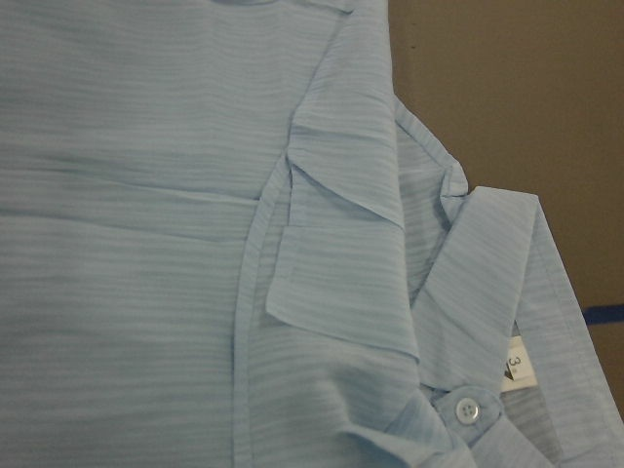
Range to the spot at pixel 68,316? 19.8 cm
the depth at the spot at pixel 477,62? 30.7 cm
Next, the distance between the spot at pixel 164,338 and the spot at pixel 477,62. 26.3 cm
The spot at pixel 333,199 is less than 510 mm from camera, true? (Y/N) Y
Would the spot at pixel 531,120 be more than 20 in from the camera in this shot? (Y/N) N
